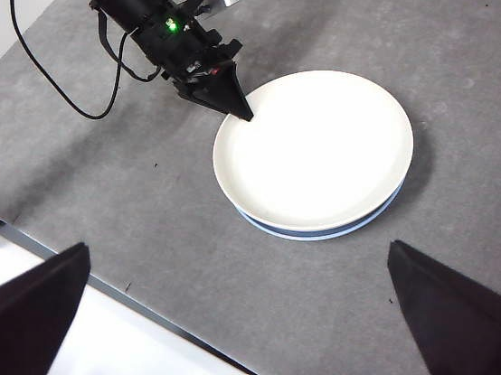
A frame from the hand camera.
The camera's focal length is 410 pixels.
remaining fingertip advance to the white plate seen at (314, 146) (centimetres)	32.2
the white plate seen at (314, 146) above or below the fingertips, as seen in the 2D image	above
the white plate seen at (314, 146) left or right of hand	right
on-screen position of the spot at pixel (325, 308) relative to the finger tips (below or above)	below
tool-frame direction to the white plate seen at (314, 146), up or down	down
